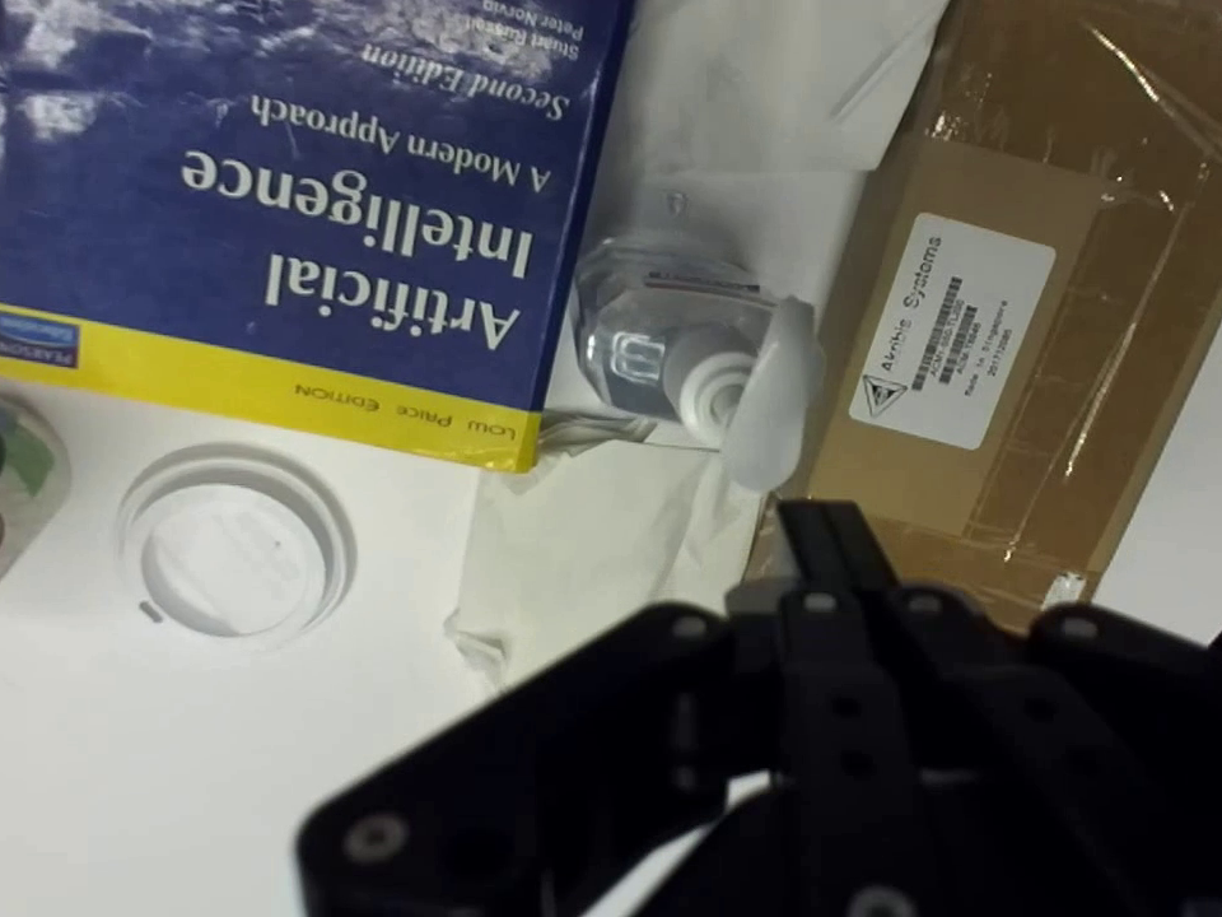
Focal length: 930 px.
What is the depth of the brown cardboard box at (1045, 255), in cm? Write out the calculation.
Physical span ≈ 13.4 cm
Edge pixels: (876, 176), (1214, 334)
Span in pixels = √((1214 − 876)² + (334 − 176)²) = 373 px
Depth = focal length × physical span ÷ span in pixels = 930 × 13.4 ÷ 373 = 33.4 cm
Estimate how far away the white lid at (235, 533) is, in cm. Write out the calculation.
Physical span ≈ 8.3 cm
Edge pixels: (223, 645), (245, 447)
Span in pixels = √((245 − 223)² + (645 − 447)²) = 199 px
Depth = focal length × physical span ÷ span in pixels = 930 × 8.3 ÷ 199 = 38.8 cm
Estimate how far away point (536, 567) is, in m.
0.391
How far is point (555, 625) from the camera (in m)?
0.407
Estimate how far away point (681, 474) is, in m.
0.390
